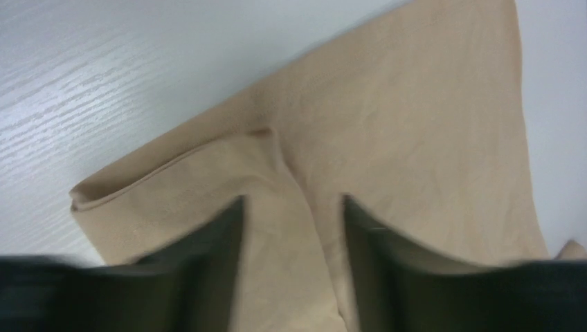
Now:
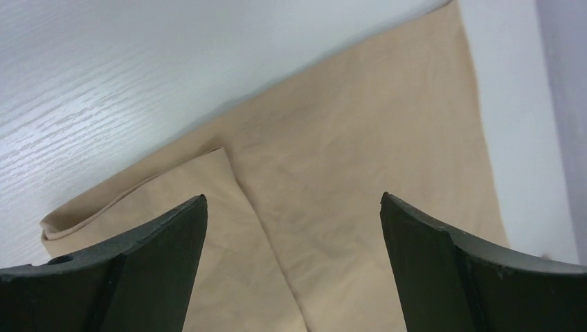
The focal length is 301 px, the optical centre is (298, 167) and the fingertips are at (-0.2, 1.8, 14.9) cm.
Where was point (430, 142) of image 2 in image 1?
[469, 117]
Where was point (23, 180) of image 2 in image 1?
[47, 147]
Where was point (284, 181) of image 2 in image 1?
[323, 154]
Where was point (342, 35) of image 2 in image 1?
out of view
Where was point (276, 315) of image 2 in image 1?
[310, 299]
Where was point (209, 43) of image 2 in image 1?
out of view
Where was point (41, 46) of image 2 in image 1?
out of view
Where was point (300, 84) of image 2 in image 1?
[342, 49]
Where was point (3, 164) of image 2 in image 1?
[26, 129]
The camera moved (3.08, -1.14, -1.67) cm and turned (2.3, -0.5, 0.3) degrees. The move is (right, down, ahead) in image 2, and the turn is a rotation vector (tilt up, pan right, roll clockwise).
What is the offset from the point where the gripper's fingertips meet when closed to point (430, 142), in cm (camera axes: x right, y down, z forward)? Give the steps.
Match in image 1: (469, 117)
Lens distortion: small
Without the rotation = (469, 117) rotated by (-2.3, 0.5, -0.3) degrees = (471, 128)
Parallax in x = 471 - 430 = 41 px
Pixels from centre = 471 - 298 = 173 px
Depth = (focal length * move right - pixels from centre * move ahead) / parallax = (301 * 3.08 - 173 * (-1.67)) / 41 = (927.08 - (-288.91)) / 41 = 1215.99 / 41 = 29.7 cm
Right of the camera = (x - centre x) * depth / focal length = (430 - 298) * 29.7 / 301 = 13.0 cm
Down from the camera = (y - centre y) * depth / focal length = (142 - 167) * 29.7 / 301 = -2.5 cm
Offset = (right, down, depth) - fingertips = (13.0, -2.5, 29.7) - (-0.2, 1.8, 14.9) = (13.2, -4.3, 14.8) cm
Between the fingers? no
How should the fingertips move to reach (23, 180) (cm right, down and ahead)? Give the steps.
Match in image 1: (47, 147)
Lens distortion: small
Without the rotation = (47, 147) rotated by (-2.3, 0.5, -0.3) degrees = (52, 161)
Parallax in x = 52 - 23 = 29 px
Pixels from centre = 52 - 298 = -246 px
Depth = (focal length * move right - pixels from centre * move ahead) / parallax = (301 * 3.08 - (-246) * (-1.67)) / 29 = (927.08 - 410.82) / 29 = 516.26 / 29 = 17.8 cm
Right of the camera ≈ -16.5 cm
Down from the camera ≈ 0.8 cm
Offset = (right, down, depth) - fingertips = (-16.5, 0.8, 17.8) - (-0.2, 1.8, 14.9) = (-16.3, -1.0, 2.9) cm
Between the fingers? no
